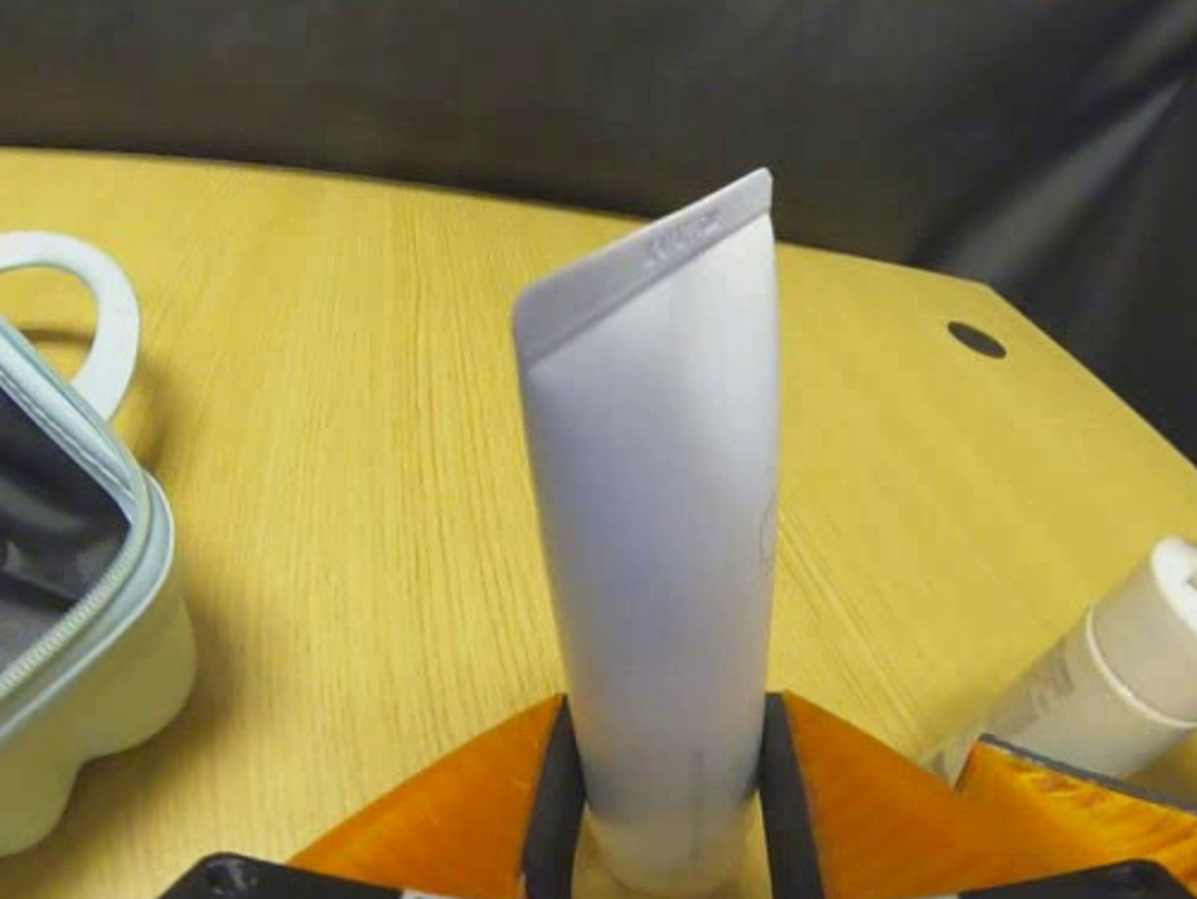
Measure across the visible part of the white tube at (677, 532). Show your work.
True span ~ 2.8 cm
Endpoints: (542, 537), (774, 530)
Span in the image = sqrt((774 - 542)**2 + (537 - 530)**2) = 232 px
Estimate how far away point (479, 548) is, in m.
0.242
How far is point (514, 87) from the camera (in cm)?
46.9
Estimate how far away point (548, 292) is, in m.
0.078
